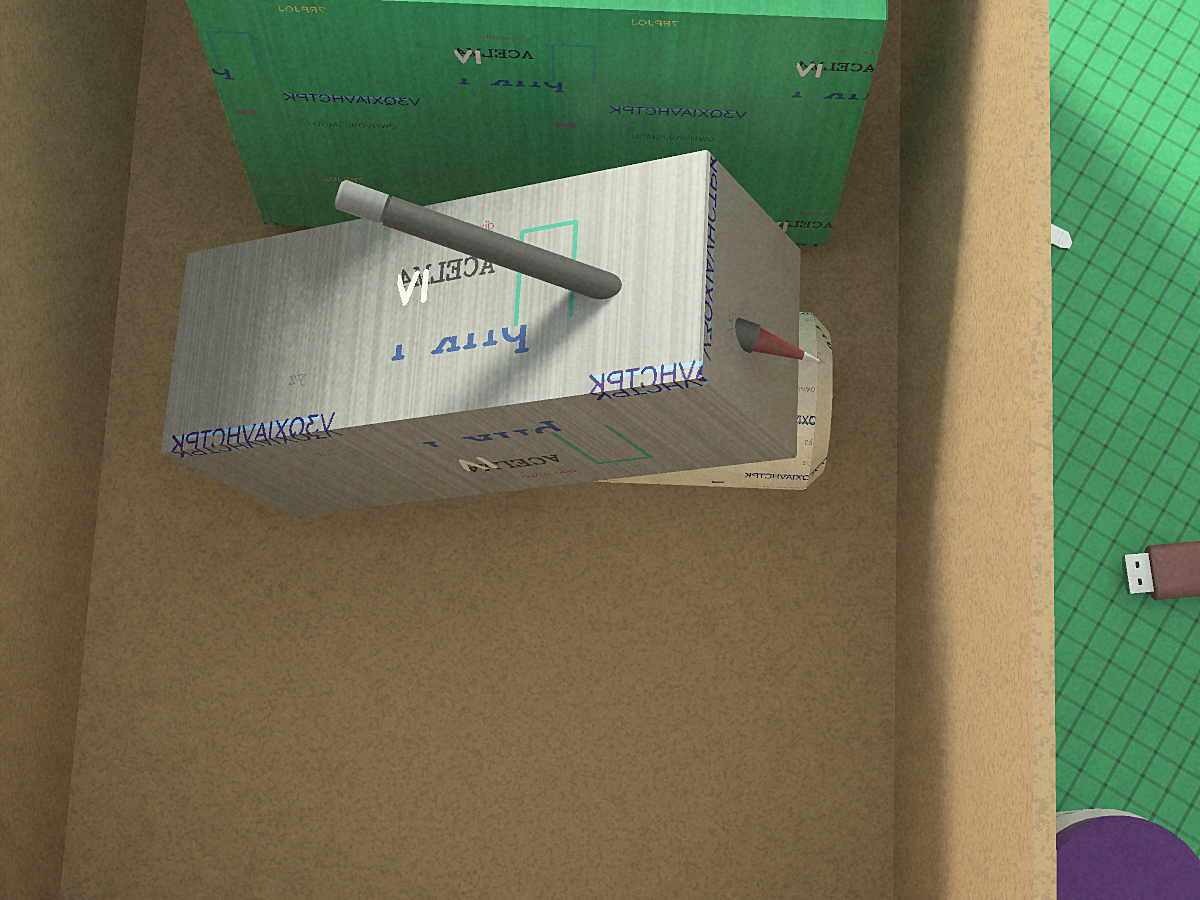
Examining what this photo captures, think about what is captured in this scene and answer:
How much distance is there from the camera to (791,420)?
1.883 feet

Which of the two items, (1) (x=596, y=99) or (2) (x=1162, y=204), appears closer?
(1) (x=596, y=99)

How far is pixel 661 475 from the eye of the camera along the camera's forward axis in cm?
65.2

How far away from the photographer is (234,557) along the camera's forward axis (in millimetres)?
684

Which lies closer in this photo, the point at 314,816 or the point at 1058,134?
the point at 314,816

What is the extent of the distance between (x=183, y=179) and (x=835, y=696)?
0.308m

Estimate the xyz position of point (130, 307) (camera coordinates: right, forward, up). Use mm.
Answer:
(-174, 704, 53)

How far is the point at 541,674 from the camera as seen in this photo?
676 millimetres

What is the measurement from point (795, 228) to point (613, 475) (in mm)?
140

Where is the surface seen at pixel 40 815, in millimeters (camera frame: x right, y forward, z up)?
(-186, 633, -122)

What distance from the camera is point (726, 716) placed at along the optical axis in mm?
673

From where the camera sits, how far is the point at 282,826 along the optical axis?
2.181 ft

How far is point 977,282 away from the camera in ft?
1.807

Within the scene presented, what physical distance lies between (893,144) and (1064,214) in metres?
0.069

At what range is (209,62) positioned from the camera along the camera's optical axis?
597 mm

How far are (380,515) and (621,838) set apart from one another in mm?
144

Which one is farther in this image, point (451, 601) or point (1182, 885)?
point (451, 601)
